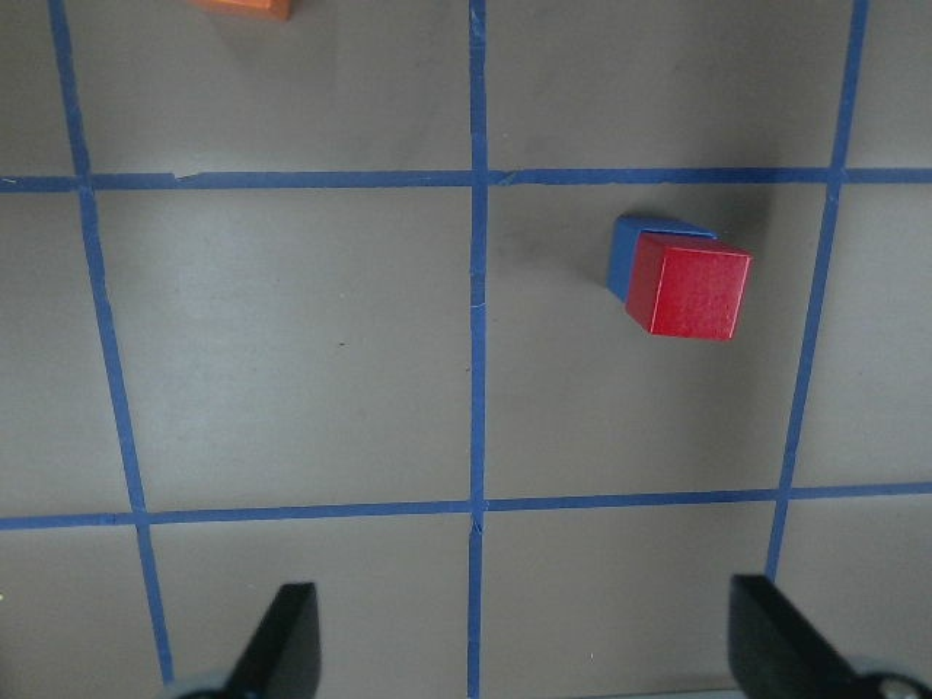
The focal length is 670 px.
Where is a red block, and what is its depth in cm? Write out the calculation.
Position in the image: (688, 280)
Opposite edges: (632, 277), (741, 297)
Apparent span = √((741 - 632)² + (297 - 277)²) = 111 px
Real span ≈ 6.2 cm
Distance from the camera = focal length · real span / apparent span = 670 · 6.2 / 111 = 37.4 cm
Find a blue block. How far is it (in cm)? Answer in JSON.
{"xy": [629, 226], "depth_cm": 42.1}
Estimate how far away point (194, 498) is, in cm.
48.9
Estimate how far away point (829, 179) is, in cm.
44.9
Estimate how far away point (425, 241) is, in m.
0.44
